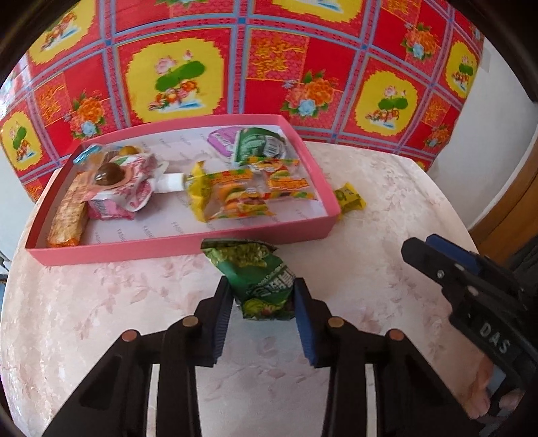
Seen through the back of a slide of this image, which side holds the pink pouch at column 111, row 209, left or right?
1: right
2: left
=> 1
If some code reports x(the green snack packet at column 259, row 276) < x(the pink pouch at column 111, row 209) for this photo, which way across the image, left or right, does its x-axis run?
1: right
2: left
=> 2
If the robot collected items in top-down order as shown in the photo, which of the green snack packet at column 259, row 276 or the pink pouch at column 111, row 209 would be collected later?
1: the green snack packet
2: the pink pouch
=> 1
